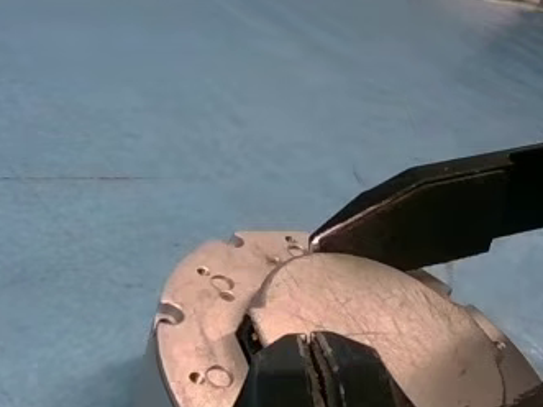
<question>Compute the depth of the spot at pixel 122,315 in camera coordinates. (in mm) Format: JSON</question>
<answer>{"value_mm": 164}</answer>
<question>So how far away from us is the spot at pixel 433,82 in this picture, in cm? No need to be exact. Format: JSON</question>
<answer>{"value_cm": 46}</answer>
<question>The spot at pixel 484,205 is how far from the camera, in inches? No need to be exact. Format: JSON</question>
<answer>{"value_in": 6}</answer>
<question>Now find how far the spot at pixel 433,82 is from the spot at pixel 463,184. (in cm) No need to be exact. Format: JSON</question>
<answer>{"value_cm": 33}</answer>
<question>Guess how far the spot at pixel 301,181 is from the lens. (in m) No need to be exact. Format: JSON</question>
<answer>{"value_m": 0.26}</answer>
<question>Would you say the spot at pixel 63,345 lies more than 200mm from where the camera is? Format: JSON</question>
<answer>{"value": false}</answer>
